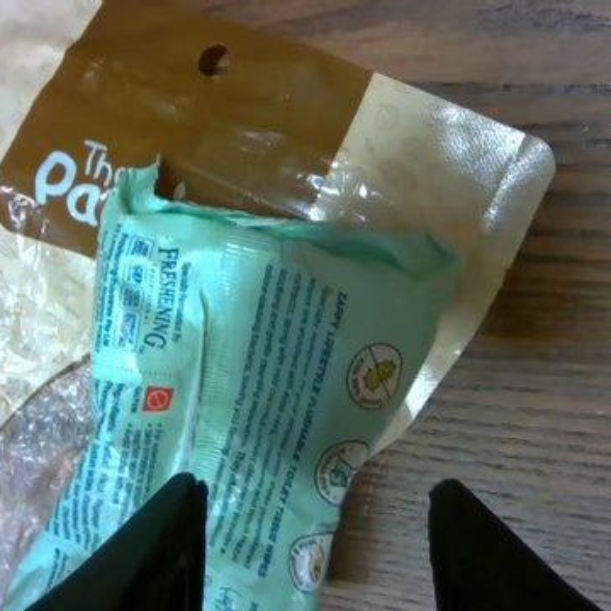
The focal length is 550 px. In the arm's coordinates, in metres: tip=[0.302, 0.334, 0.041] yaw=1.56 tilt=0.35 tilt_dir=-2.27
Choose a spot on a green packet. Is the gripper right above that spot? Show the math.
Green packet: at (265, 314)
Spot straight below the gripper: (345, 476)
Gap right in the picture ≈ -0.013 m
Gap up in the picture ≈ 0.032 m
Picture right, in the arm's axes = (cos(yaw), sin(yaw)) = (cos(1.56), sin(1.56)) = (0.011, 1.000)
Picture up, in the arm's axes = (-sin(yaw), cos(yaw)) = (-1.000, 0.011)
Move = gap right × picture right + gap up × picture up = -0.013 × (0.011, 1.000) + 0.032 × (-1.000, 0.011) = (-0.032, -0.013) m
Target = tip + move = (0.302, 0.334) + (-0.032, -0.013) = (0.270, 0.321) m
Length of the move = √((-0.032)² + (-0.013)²) = 0.035 m
Lined up (within 0.02 m)? 0.035 ≥ 0.02, so no
